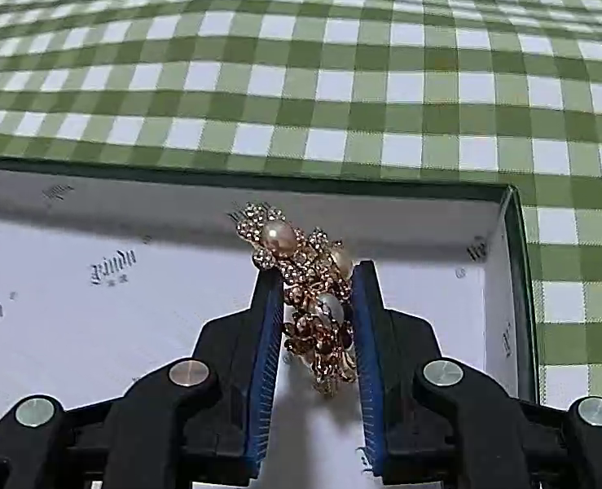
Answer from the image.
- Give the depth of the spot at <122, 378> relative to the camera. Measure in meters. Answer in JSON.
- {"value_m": 0.15}
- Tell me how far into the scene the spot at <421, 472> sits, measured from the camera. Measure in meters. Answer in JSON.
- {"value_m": 0.07}
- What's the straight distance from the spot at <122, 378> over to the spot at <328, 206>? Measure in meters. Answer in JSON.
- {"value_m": 0.09}
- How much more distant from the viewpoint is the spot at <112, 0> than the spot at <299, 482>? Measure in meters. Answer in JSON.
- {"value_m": 0.12}
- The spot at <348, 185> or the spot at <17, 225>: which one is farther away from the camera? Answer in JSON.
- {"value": "spot at <17, 225>"}
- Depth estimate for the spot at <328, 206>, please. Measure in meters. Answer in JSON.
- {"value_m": 0.15}
